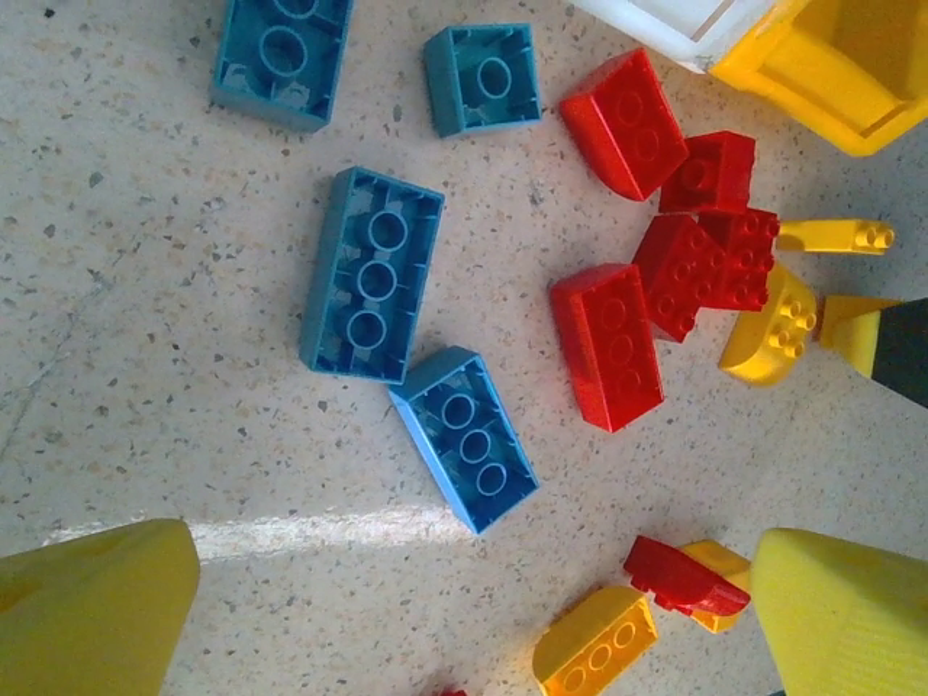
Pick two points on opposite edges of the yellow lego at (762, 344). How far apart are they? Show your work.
Real size ≈ 5.8 cm
Opposite edges: (740, 377), (805, 285)
Apparent size = √((805 - 740)² + (377 - 285)²) = 113 px
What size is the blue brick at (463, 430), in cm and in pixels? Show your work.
Real size ≈ 6.6 cm
Opposite edges: (426, 360), (507, 511)
Apparent size = √((507 - 426)² + (511 - 360)²) = 171 px
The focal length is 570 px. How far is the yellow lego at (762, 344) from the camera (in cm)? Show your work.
Distance from the camera = focal length × real size / apparent size = 570 × 5.8 / 113 = 29.3 cm
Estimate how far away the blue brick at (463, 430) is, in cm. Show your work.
Distance from the camera = focal length × real size / apparent size = 570 × 6.6 / 171 = 22.0 cm
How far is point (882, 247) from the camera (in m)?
0.27
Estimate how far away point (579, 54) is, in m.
0.22
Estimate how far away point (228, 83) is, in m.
0.16
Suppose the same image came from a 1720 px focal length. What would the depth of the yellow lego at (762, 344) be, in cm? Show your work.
Distance from the camera = focal length × real size / apparent size = 1720 × 5.8 / 113 = 88.3 cm
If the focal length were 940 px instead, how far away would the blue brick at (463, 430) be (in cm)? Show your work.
Distance from the camera = focal length × real size / apparent size = 940 × 6.6 / 171 = 36.3 cm
